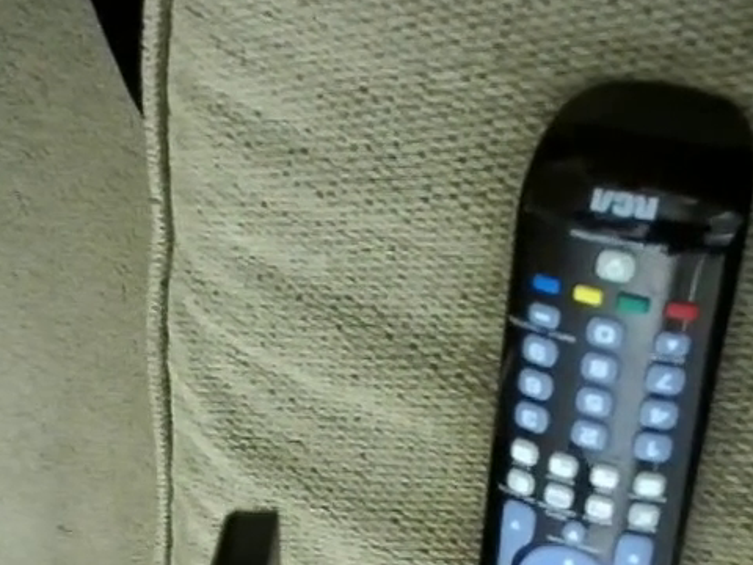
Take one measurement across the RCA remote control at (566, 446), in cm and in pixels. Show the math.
True size ≈ 4.4 cm
Opposite edges: (496, 432), (694, 472)
Size in the image = √((694 − 496)² + (472 − 432)²) = 202 px
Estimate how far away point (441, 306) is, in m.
0.277
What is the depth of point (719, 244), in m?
0.213
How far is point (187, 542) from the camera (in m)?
0.370
